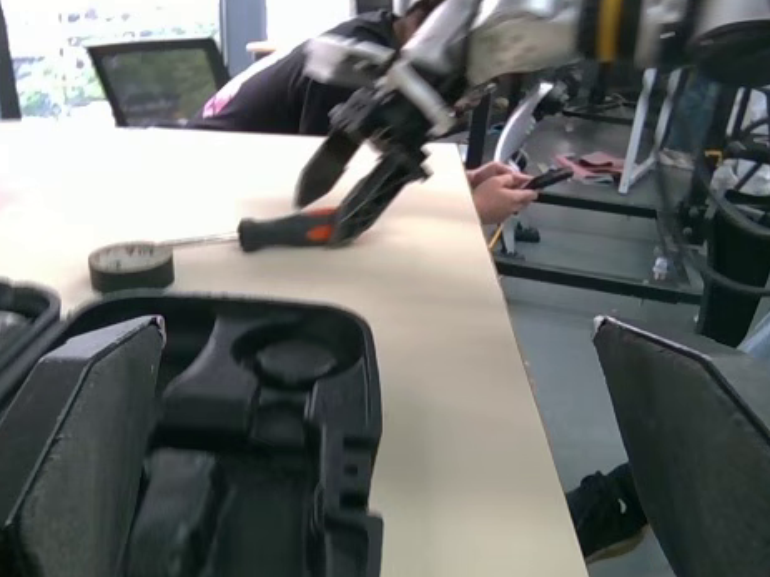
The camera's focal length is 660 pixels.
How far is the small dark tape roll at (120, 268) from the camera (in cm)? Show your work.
Actual size ≈ 4.6 cm
Edge pixels: (90, 271), (173, 263)
Size in pixels = sqrt((173 - 90)^2 + (271 - 263)^2) = 83 px
Depth = focal length * actual size / size in pixels = 660 * 4.6 / 83 = 36.6 cm
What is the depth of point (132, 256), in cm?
38.7
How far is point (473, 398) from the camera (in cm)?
29.0
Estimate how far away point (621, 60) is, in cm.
37.2
